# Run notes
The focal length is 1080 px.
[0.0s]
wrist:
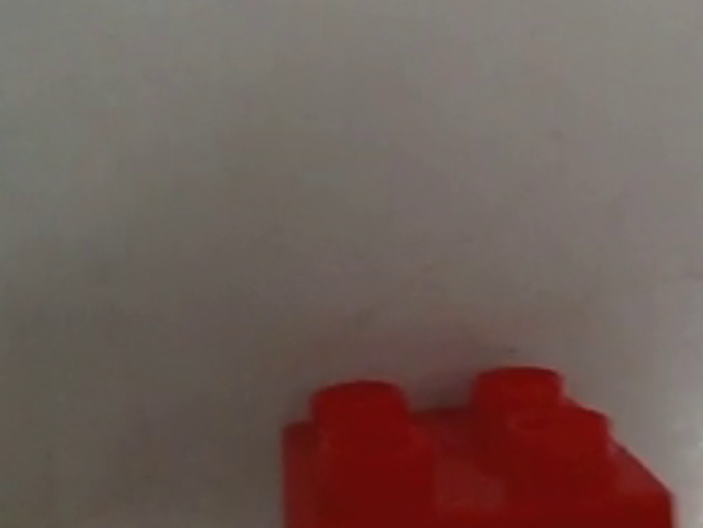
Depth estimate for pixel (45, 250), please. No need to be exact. 11 cm.
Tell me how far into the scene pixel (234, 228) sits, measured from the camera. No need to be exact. 11 cm.
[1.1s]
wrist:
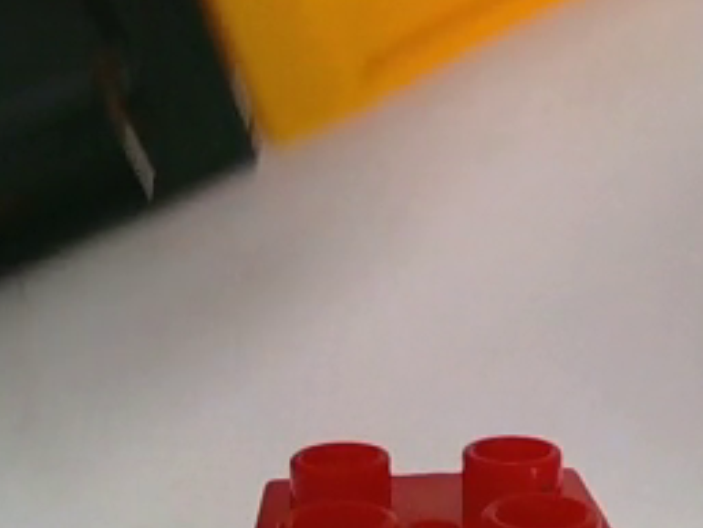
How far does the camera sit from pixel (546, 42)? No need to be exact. 19 cm.
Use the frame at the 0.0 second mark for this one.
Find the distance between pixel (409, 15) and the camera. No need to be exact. 11 cm.
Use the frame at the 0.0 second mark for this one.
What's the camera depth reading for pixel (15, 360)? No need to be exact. 11 cm.
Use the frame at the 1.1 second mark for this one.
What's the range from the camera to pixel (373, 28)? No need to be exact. 14 cm.
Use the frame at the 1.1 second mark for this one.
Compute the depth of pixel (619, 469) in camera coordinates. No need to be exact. 19 cm.
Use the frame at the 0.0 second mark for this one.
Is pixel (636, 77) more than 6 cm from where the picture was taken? Yes.
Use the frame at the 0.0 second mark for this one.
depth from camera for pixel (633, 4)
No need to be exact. 11 cm.
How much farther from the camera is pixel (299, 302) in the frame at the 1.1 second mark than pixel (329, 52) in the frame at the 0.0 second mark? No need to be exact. 7 cm.
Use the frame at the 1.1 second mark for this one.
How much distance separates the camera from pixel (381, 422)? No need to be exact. 18 cm.
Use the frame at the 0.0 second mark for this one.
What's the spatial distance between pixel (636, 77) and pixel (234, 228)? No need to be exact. 4 cm.
